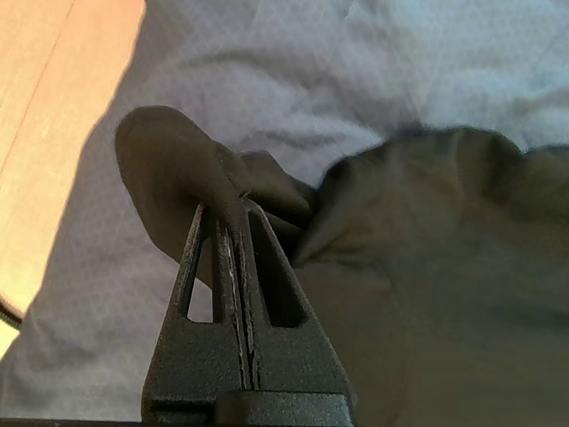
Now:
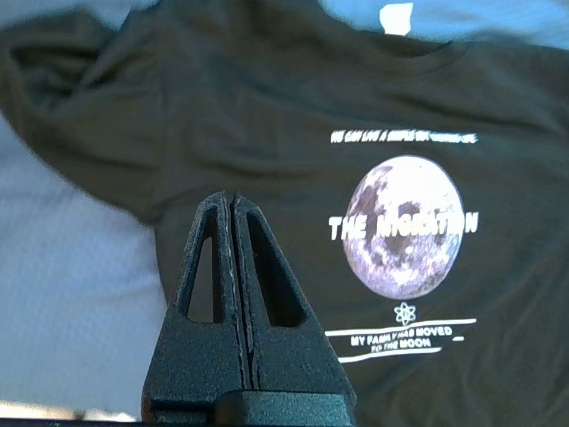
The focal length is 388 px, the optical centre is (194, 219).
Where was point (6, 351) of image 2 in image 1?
out of view
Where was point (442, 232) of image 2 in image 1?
out of view
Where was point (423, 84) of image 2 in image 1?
out of view
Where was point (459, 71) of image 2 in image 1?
out of view
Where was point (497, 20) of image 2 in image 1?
out of view
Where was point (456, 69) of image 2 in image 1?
out of view
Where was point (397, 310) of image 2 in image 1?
out of view
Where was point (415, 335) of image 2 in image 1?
out of view
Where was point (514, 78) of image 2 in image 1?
out of view
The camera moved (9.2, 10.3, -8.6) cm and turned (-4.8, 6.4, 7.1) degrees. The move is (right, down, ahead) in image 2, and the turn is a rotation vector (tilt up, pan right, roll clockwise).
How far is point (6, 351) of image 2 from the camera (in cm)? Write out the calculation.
Same point in image 1: out of view, so can't triangulate
Depth ≈ 31.6 cm
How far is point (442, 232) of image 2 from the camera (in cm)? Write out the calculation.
Same point in image 1: out of view, so can't triangulate
Depth ≈ 36.3 cm
